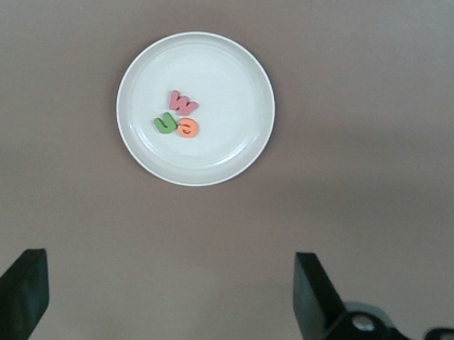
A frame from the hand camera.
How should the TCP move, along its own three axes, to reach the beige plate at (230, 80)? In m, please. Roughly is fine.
Right: 0.05 m, up: 0.05 m and forward: 0.38 m
